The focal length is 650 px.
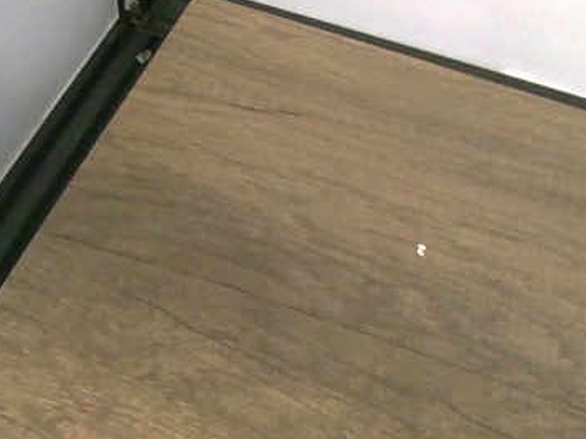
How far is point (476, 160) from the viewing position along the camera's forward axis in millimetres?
446

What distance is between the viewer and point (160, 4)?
52.4 cm

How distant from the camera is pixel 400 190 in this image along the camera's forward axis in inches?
16.60

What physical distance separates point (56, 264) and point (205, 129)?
0.135m

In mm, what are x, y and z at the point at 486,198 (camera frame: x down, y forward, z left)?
(-12, 427, -121)

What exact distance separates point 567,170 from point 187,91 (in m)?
0.259

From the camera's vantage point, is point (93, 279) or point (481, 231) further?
point (481, 231)

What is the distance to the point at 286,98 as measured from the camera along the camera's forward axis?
456mm

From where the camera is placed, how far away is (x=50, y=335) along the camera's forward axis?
0.330 meters

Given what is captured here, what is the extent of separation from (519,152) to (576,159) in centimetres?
3.9

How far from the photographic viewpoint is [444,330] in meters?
0.367

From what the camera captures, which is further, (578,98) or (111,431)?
(578,98)

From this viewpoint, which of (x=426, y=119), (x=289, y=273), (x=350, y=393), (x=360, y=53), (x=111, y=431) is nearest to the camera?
(x=111, y=431)

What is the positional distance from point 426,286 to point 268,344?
10.1cm

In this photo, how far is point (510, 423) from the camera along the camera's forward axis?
0.340 m

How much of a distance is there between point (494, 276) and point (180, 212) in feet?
0.622

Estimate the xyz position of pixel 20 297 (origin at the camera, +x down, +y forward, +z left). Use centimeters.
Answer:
(4.3, 33.9, 15.0)

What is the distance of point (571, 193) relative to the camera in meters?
0.440

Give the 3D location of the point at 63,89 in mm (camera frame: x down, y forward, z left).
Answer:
(-100, 490, 176)

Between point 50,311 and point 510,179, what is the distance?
0.984ft

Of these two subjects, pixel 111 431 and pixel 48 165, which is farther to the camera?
pixel 48 165

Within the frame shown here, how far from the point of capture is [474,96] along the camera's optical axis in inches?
18.93

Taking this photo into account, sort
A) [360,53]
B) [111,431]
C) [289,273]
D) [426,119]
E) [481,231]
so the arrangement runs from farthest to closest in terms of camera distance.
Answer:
[360,53], [426,119], [481,231], [289,273], [111,431]
